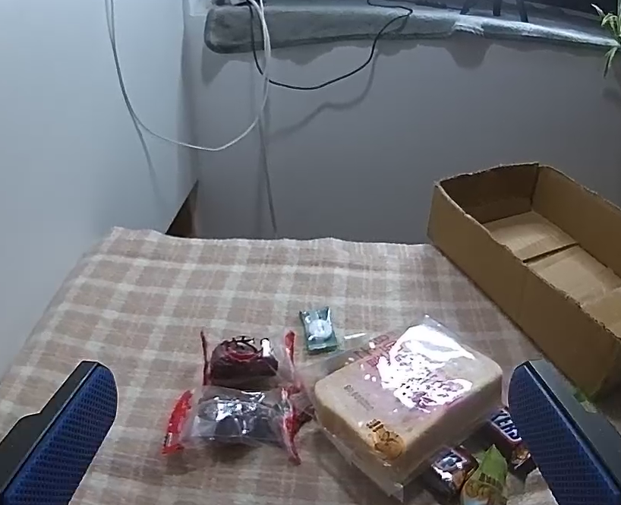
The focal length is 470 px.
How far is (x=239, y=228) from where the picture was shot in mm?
946

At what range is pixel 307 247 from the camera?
1.519 ft

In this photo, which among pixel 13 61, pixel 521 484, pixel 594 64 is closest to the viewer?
pixel 521 484

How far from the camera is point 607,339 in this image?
0.27 metres

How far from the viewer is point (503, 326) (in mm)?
372

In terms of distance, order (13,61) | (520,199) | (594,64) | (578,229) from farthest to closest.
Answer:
1. (594,64)
2. (520,199)
3. (578,229)
4. (13,61)

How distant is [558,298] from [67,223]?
45.5cm

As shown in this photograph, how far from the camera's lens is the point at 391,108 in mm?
791

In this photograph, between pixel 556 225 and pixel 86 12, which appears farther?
pixel 556 225

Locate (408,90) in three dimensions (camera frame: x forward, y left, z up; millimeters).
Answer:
(771, -171, 282)

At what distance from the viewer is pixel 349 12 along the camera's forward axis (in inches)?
27.60

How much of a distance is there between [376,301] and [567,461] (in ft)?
1.08

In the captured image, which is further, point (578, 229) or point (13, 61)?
point (578, 229)

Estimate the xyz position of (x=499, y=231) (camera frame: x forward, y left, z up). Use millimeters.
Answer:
(486, -209, 22)

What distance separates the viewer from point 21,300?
35.7cm

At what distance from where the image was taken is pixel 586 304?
15.09 inches

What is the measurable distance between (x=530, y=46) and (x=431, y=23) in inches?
7.42

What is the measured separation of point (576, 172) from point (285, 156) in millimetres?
585

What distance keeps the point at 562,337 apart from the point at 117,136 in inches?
20.82

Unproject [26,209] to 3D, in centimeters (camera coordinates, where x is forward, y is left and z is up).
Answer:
(36.0, 25.3, 3.5)

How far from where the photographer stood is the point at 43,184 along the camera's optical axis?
0.39 m

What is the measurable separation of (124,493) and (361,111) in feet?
2.34

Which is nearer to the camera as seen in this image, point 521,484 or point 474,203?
point 521,484
